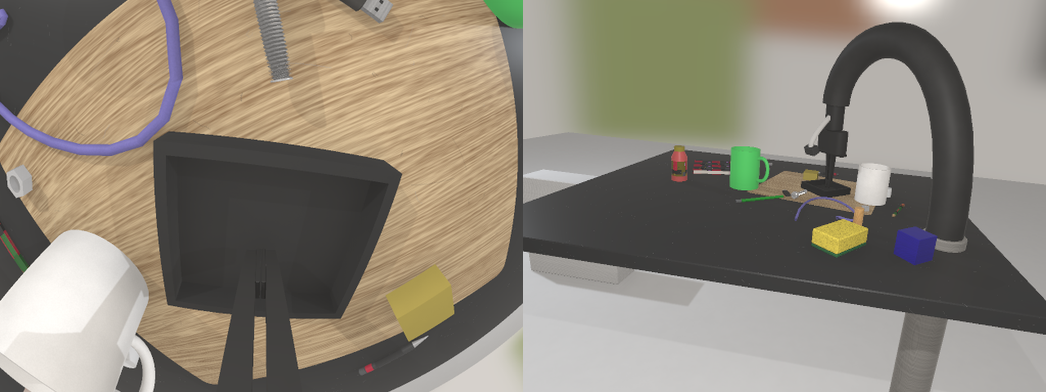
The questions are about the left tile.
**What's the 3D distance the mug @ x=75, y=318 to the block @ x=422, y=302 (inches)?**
8.3in

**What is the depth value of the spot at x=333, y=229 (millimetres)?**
136mm

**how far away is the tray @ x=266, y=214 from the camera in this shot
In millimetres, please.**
131mm

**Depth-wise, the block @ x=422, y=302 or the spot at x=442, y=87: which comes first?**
The spot at x=442, y=87

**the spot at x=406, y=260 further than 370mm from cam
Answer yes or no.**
No

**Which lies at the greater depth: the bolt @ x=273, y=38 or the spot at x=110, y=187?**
The spot at x=110, y=187

